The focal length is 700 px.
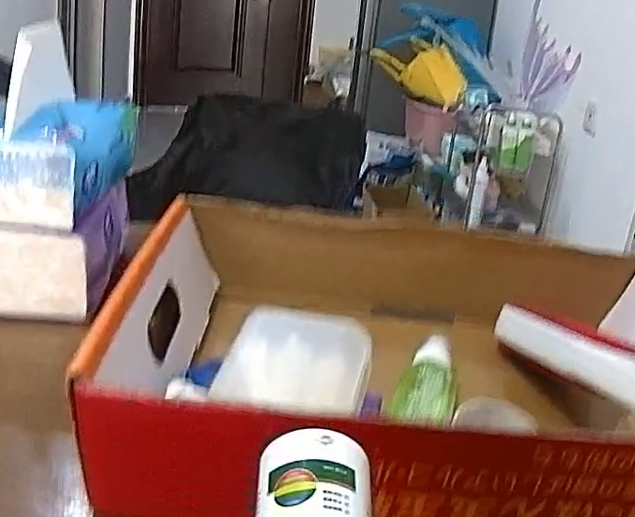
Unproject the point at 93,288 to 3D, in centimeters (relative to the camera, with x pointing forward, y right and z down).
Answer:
(44.4, -14.6, 1.7)

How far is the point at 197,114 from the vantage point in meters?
1.78

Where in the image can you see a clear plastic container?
(301, 358)

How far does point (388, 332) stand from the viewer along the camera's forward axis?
0.46 meters

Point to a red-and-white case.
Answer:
(591, 348)

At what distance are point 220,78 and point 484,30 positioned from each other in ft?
7.40

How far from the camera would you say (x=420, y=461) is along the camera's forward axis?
257mm

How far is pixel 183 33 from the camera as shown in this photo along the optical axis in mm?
4532

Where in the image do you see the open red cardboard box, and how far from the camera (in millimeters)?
[413,503], 268 millimeters

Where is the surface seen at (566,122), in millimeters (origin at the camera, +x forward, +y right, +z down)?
(1988, 736, -428)

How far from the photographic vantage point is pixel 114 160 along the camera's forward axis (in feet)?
1.53

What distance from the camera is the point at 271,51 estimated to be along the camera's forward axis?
4596mm

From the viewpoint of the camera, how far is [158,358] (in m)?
0.34

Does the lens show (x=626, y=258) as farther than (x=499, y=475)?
Yes

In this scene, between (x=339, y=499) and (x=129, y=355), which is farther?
(x=129, y=355)

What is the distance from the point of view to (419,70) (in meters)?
2.62

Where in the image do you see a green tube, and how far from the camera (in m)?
(427,381), 0.351 m

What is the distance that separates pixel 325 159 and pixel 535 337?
133.9 centimetres

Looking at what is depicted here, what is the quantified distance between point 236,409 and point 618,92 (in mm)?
1705

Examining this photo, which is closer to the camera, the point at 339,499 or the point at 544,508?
the point at 339,499

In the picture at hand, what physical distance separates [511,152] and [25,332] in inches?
66.53
